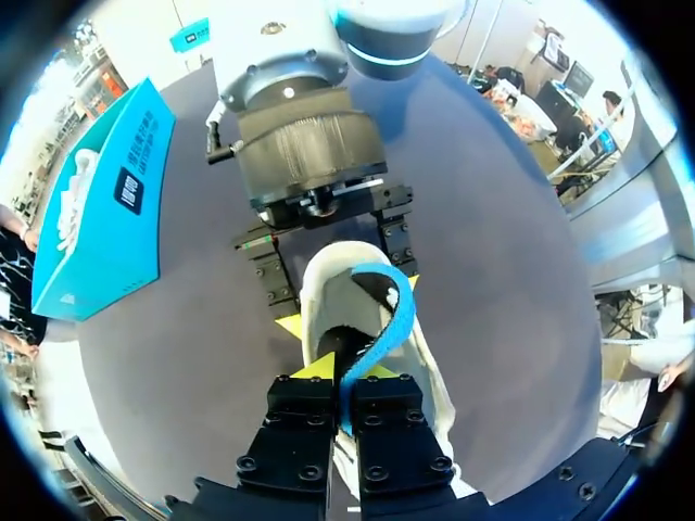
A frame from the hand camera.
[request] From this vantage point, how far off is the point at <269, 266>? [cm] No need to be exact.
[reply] Close to 16cm.
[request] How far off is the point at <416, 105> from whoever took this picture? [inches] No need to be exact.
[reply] The depth is 12in.
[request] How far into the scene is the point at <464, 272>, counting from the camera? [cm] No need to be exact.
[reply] Around 23cm.
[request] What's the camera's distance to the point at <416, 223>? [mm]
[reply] Approximately 248mm.
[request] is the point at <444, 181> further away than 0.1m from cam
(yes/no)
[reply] yes
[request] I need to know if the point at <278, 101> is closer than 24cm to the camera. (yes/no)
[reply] yes
